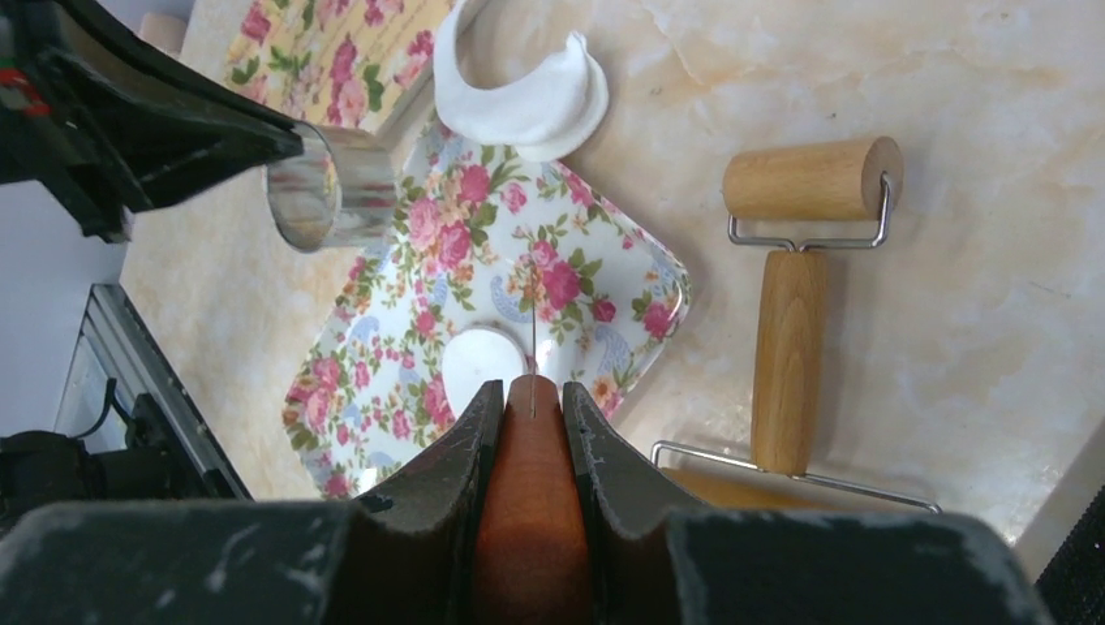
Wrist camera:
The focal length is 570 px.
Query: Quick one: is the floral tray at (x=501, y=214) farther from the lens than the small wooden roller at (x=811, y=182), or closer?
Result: farther
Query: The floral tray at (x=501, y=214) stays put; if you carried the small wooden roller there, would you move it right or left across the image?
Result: left
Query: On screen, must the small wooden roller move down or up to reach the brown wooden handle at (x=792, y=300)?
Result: down
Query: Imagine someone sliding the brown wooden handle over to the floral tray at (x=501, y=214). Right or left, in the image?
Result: left
